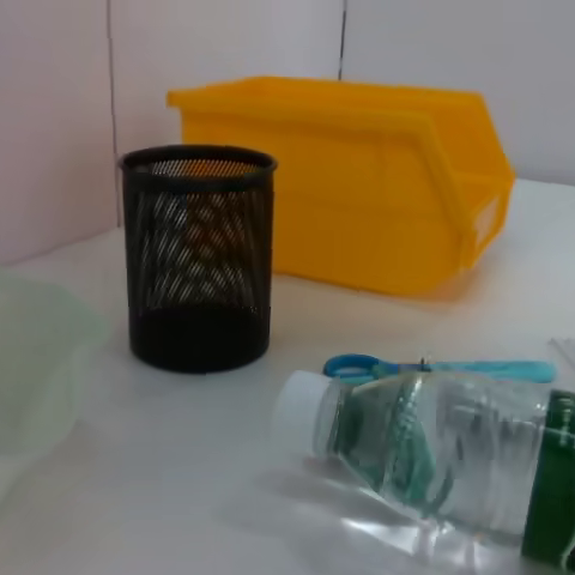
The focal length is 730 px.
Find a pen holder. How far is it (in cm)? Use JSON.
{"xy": [197, 259], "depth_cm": 36.1}
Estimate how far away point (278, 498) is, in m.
0.288
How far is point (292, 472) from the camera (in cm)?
30.4
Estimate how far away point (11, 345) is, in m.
0.343
